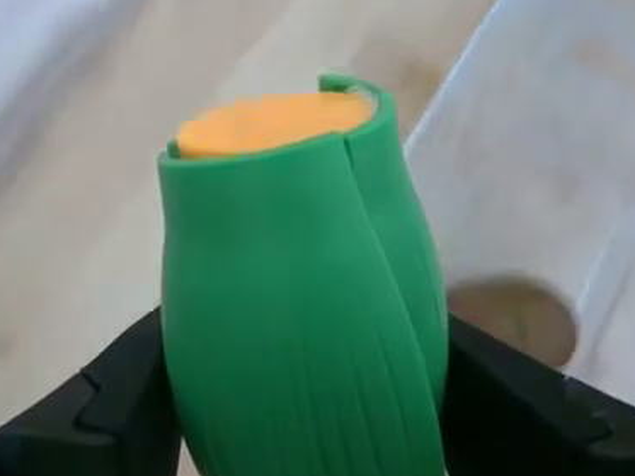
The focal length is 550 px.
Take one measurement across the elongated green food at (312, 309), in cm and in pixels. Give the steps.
Physical size ≈ 3.8 cm
Edges: (162, 313), (444, 307)
Size in pixels = √((444 − 162)² + (313 − 307)²) = 282 px
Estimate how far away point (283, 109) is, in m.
0.08
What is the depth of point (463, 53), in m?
0.31
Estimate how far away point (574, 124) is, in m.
0.31
